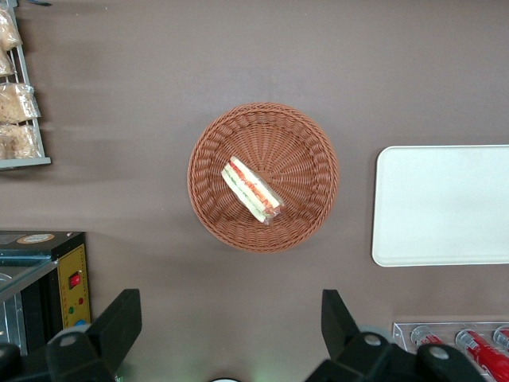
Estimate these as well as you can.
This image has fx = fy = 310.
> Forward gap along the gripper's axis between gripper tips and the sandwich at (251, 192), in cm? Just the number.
40.2
